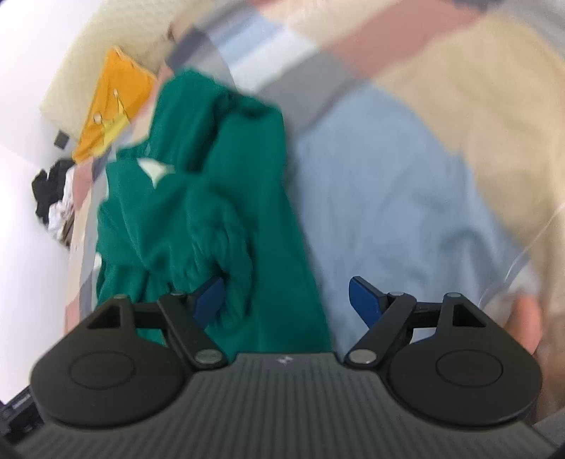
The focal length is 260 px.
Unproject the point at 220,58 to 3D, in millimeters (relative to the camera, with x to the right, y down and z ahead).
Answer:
(-170, -418, 562)

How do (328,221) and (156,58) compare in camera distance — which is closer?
(328,221)

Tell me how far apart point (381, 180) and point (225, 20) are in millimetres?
741

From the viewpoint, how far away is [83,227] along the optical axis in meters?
0.730

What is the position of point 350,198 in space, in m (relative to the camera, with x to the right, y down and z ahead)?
(0.053, -0.018, 0.215)

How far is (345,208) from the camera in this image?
21.3 centimetres

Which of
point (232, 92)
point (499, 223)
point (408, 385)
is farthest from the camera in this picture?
point (232, 92)

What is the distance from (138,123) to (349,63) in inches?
28.50

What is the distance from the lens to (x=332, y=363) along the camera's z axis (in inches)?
2.14

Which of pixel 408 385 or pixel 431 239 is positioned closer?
pixel 408 385

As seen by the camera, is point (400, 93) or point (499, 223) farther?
point (400, 93)

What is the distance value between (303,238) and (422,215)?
0.101 meters

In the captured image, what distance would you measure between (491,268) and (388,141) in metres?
0.140

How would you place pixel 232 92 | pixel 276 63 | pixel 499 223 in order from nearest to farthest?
pixel 499 223
pixel 232 92
pixel 276 63

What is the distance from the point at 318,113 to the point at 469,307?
0.262 m

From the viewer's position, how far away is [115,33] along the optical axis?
71.8 cm

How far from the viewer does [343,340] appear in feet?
0.573

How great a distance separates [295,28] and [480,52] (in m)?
0.396

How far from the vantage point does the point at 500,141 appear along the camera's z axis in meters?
0.147

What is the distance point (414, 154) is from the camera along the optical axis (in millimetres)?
192

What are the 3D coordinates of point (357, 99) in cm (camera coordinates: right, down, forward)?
(7.8, -13.2, 25.7)

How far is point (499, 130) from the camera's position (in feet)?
0.492

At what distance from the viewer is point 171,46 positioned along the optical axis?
0.853 metres
